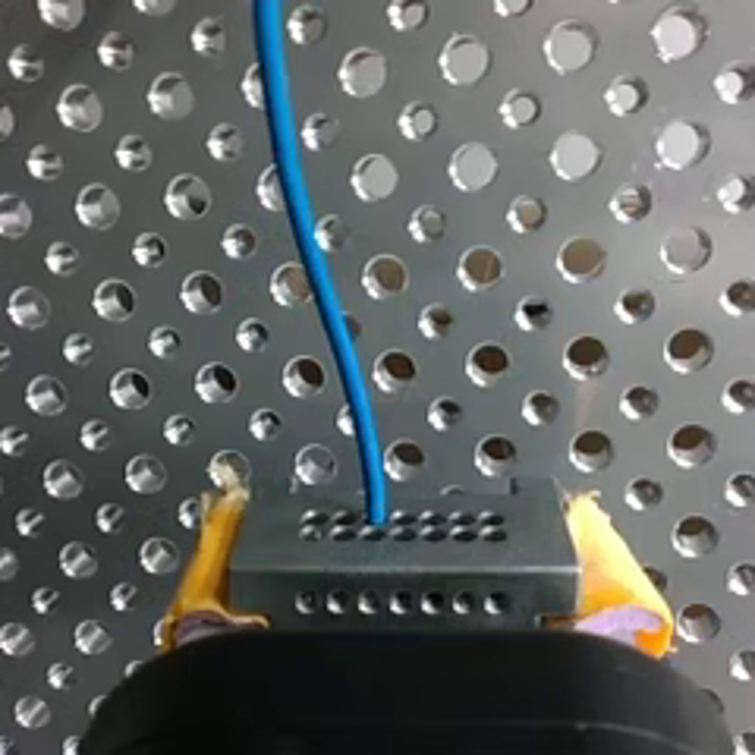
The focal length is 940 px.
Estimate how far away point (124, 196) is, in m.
0.201
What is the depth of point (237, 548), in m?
0.121
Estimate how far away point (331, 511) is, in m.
0.129
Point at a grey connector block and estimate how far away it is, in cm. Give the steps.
Pixel: (470, 564)
Endpoints: (234, 553), (574, 553)
Apparent span = 574 - 234 = 340 px
True span ≈ 4.3 cm
Distance = focal length · true span / apparent span = 940 · 4.3 / 340 = 11.9 cm
